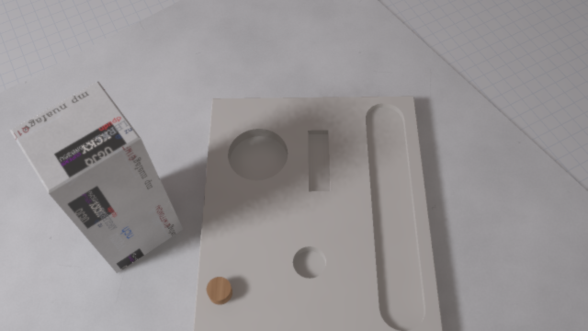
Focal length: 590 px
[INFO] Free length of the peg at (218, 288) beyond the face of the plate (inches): 0.3 inches
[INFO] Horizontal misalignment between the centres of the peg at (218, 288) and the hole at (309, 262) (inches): 1.8 inches
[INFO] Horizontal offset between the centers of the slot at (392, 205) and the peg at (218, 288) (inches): 3.9 inches
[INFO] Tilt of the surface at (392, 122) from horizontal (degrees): 0°
